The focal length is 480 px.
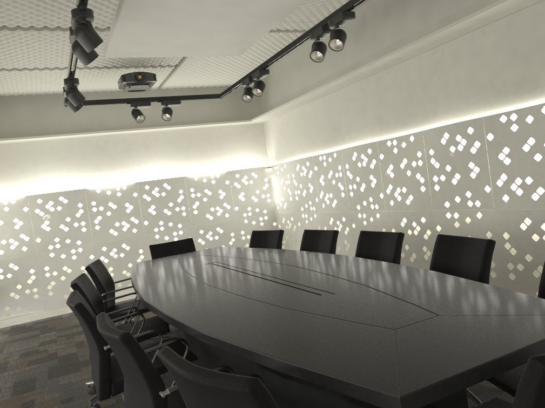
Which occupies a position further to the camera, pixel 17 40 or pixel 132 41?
pixel 17 40

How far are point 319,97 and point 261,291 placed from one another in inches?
135

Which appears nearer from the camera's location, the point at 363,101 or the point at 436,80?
the point at 436,80

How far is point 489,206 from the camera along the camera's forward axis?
339 cm

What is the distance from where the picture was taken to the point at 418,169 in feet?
13.0

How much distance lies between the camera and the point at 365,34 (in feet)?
14.5

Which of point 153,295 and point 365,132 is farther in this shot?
point 365,132

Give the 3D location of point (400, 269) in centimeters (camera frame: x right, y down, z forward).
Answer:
(62, 31, 231)

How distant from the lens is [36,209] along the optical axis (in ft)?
18.0

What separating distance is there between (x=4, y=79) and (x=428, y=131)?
3.90 metres

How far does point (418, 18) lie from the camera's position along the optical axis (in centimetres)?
382

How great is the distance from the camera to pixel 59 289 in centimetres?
542

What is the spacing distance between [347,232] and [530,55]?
2.64 meters

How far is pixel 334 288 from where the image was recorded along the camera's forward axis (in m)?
2.11

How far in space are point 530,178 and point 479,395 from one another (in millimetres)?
1542

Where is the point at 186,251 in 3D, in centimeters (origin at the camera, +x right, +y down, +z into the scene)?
(-81, 45, 451)

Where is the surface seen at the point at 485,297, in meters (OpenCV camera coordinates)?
(0.74, 0.32, 1.66)

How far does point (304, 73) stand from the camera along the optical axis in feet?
18.1

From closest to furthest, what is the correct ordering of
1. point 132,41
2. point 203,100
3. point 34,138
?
point 132,41 → point 34,138 → point 203,100

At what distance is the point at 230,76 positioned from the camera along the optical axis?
571 cm

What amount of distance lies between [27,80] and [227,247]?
8.56ft

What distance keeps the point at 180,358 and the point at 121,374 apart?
3.92 ft

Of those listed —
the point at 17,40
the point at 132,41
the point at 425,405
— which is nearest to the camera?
the point at 425,405
